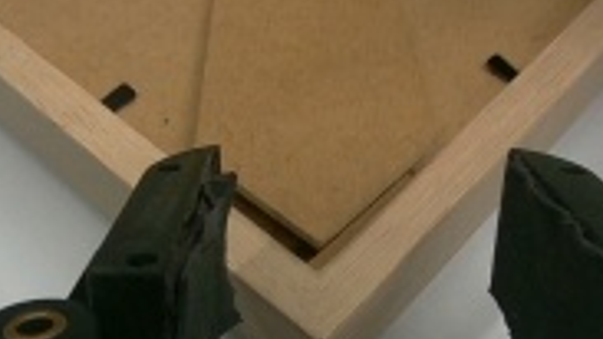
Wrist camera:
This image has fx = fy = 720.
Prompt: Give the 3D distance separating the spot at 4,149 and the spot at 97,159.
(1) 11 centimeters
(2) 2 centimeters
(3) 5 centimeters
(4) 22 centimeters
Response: (3) 5 centimeters

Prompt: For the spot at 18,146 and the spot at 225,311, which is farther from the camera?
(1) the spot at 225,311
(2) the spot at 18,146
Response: (2) the spot at 18,146

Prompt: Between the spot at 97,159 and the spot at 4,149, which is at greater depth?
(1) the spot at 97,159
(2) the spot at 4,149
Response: (2) the spot at 4,149

